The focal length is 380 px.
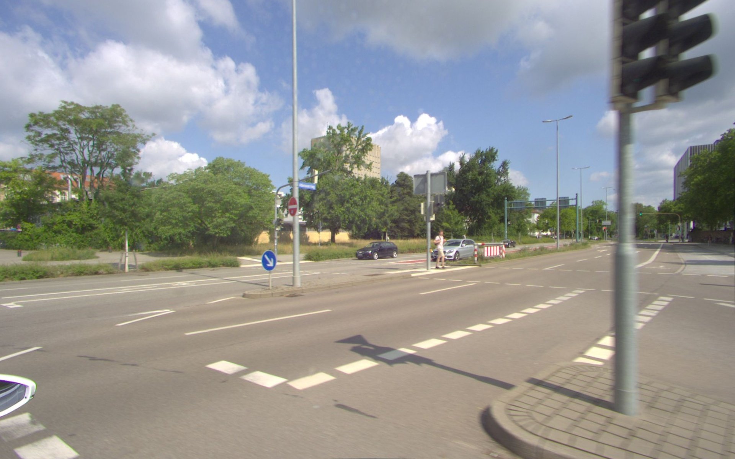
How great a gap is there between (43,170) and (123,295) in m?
51.5

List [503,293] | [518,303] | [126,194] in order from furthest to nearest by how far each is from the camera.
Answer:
[126,194], [503,293], [518,303]

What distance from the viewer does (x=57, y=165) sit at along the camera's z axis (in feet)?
146

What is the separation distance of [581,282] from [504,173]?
68.7 m

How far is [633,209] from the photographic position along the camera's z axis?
2.92 metres

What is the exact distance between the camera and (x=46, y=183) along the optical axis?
4801 cm

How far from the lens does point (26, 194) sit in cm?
4433

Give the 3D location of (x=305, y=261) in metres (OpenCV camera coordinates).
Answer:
(-4.70, 1.83, 28.17)

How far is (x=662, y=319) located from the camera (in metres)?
6.85

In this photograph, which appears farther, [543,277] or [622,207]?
[543,277]

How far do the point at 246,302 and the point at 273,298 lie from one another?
0.83 metres

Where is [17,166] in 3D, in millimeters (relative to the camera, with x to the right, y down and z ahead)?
(-42802, -8195, 45903)

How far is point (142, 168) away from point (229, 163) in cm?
1021

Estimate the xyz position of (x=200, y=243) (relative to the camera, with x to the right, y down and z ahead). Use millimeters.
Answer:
(-17031, 725, 38075)

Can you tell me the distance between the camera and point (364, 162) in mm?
45841

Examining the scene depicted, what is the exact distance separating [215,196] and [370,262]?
511 inches

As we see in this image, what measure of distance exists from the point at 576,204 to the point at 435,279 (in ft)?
175

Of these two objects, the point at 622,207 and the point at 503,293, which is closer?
the point at 622,207

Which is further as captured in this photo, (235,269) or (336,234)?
(336,234)

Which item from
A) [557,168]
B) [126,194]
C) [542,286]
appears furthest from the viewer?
[557,168]

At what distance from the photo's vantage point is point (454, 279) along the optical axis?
1408 centimetres

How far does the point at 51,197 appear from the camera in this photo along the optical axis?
4659 cm

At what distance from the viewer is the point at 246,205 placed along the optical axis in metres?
32.1
